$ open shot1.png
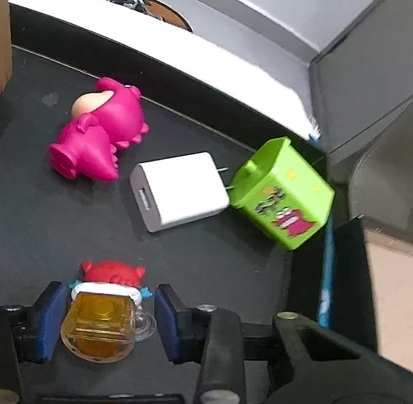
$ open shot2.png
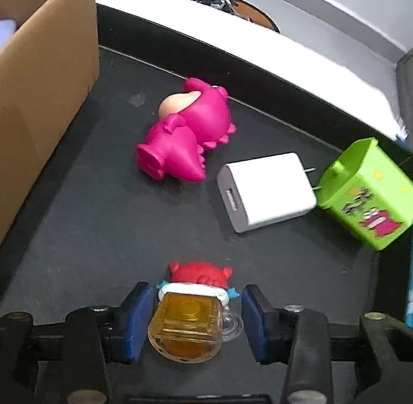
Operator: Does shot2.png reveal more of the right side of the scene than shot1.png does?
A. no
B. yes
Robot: A
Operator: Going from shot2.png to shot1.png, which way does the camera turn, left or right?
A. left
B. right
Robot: B
